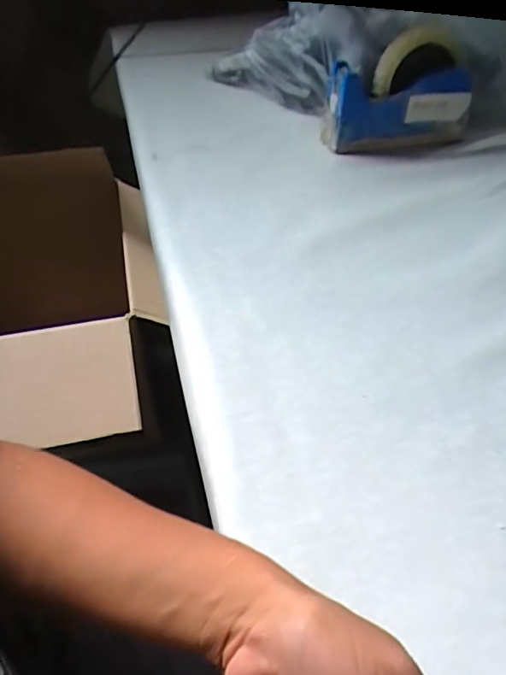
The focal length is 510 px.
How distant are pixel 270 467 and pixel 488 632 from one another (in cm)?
14.7

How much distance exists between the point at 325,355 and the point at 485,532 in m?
0.16

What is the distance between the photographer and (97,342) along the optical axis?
569 millimetres

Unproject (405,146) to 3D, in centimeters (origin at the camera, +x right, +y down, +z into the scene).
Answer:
(17.7, -22.1, 59.5)

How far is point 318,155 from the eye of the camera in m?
0.61

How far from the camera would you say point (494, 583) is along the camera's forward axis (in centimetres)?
28.6

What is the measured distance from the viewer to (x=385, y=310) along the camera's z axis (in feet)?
1.40

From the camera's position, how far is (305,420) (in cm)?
35.9

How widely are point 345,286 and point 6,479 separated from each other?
0.30 meters

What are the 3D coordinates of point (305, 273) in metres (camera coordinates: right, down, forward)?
(0.048, -0.058, 0.465)

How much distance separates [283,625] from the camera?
0.21m

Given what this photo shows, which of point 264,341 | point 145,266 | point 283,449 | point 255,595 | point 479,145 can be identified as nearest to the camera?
point 255,595

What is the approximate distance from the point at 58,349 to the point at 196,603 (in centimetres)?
39.8

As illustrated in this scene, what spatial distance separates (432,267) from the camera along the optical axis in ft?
1.51

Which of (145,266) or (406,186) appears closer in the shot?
(406,186)

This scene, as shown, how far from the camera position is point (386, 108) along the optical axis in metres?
0.58

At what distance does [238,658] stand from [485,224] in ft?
1.48

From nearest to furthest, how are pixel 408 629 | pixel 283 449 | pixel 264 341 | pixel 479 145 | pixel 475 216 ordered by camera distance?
pixel 408 629, pixel 283 449, pixel 264 341, pixel 475 216, pixel 479 145

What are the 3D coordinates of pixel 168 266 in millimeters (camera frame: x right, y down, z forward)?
(-76, -65, 466)

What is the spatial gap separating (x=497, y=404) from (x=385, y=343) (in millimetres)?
91

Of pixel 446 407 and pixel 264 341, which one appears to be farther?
pixel 264 341

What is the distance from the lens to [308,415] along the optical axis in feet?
1.19

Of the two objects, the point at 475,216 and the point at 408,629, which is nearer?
the point at 408,629
